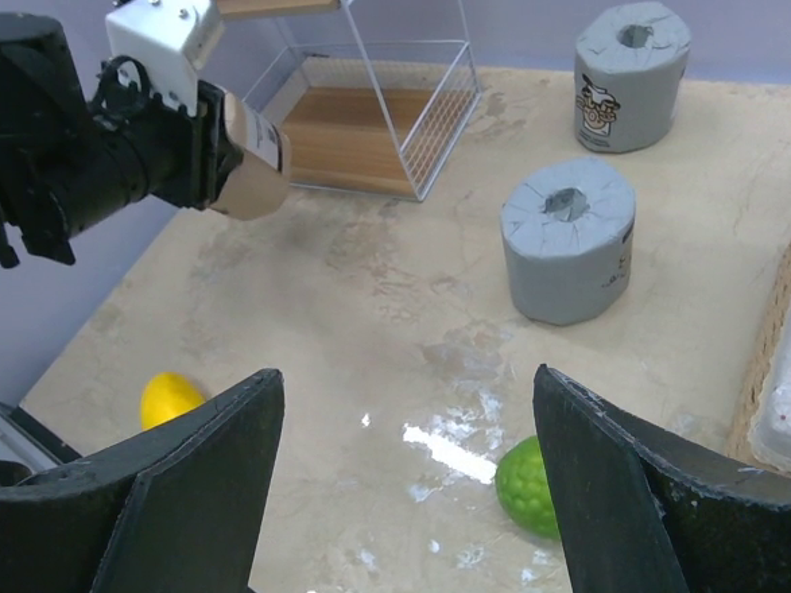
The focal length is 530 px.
### Do we move right or left to line up with the green fruit? Format: JSON
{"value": "right"}

### How far should I advance the hand so its fingertips are level with the green fruit? In cm, please. Format: JSON
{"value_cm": 7.3}

